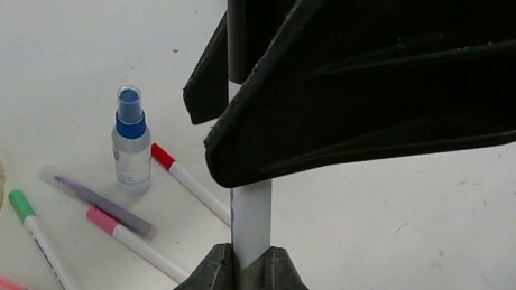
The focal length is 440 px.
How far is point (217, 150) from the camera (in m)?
0.109
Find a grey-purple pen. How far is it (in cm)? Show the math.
Pixel: (72, 187)
Endpoints: (40, 169), (154, 234)
Apparent span = √((154 - 40)² + (234 - 169)²) = 131 px
Actual span ≈ 12.3 cm
Distance = focal length × actual span / apparent span = 440 × 12.3 / 131 = 41.3 cm
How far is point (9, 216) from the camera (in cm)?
38.7
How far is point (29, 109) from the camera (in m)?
0.437
